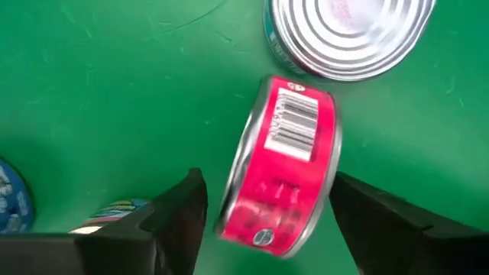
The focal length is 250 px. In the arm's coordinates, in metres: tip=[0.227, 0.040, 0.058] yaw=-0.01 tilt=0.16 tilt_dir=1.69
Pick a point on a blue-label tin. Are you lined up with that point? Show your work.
Blue-label tin: pixel (16, 202)
Going straight down, the gripper lands at: (272, 181)
Gap right in the image: about -0.164 m
Gap up in the image: about -0.034 m
Image right, in the arm's axes = (cos(yaw), sin(yaw)) = (cos(-0.01), sin(-0.01)) = (1.000, -0.010)
Image up, in the arm's axes = (-sin(yaw), cos(yaw)) = (0.010, 1.000)
Move = gap right * image right + gap up * image up = -0.164 * (1.000, -0.010) + (-0.034) * (0.010, 1.000) = (-0.164, -0.032) m
New position = tip + move = (0.227, 0.040) + (-0.164, -0.032) = (0.063, 0.008) m
Distance to move = sqrt((-0.164)^2 + (-0.032)^2) = 0.167 m
Lined up (within 0.02 m)? 0.167 >= 0.02, so no
